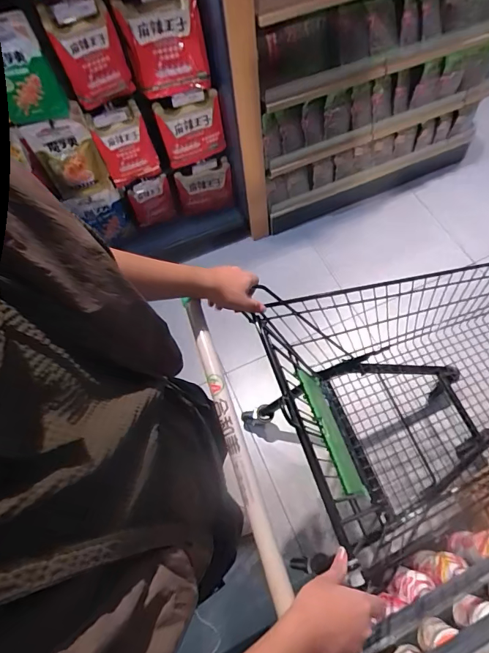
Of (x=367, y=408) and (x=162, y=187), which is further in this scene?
(x=162, y=187)

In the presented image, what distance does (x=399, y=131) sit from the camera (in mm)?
1768

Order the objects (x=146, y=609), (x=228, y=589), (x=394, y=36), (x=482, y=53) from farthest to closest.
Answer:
(x=482, y=53), (x=394, y=36), (x=228, y=589), (x=146, y=609)

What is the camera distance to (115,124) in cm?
143.0

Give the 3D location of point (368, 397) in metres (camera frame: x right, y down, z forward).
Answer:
(0.356, 0.200, 1.122)

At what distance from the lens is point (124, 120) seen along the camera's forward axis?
141.8 centimetres

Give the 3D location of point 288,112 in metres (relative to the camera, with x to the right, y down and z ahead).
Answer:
(0.179, -0.832, 1.539)

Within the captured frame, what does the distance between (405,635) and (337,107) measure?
65.16 inches

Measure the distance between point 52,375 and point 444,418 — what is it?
3.422 feet

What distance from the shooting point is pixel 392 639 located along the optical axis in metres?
0.778

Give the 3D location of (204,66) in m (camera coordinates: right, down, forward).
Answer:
(-0.130, -0.902, 1.398)

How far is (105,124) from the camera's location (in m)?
1.429

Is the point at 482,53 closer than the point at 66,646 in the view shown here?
No

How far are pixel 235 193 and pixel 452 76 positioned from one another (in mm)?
1054

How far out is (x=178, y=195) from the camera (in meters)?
1.809

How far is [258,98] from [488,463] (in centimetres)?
134.0

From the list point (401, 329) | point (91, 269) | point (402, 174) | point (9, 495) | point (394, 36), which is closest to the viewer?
point (9, 495)

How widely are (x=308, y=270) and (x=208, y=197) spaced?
1.899 feet

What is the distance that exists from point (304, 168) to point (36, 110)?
3.241ft

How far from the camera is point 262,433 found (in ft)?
5.065

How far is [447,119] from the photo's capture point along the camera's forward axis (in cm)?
180.0

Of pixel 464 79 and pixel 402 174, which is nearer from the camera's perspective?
pixel 464 79

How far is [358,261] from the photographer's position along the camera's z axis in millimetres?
1937
